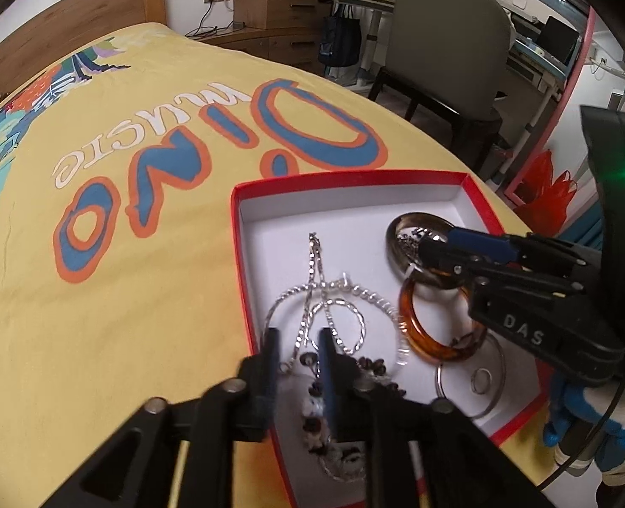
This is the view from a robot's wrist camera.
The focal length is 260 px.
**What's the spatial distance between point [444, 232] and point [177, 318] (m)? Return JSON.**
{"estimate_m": 0.204}

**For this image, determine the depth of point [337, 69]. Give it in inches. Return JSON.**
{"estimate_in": 56.0}

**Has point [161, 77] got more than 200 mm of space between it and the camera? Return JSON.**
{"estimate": true}

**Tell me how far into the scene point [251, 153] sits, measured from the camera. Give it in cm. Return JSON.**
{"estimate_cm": 22.2}

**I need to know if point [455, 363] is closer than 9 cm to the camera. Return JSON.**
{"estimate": false}

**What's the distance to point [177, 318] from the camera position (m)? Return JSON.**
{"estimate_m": 0.146}

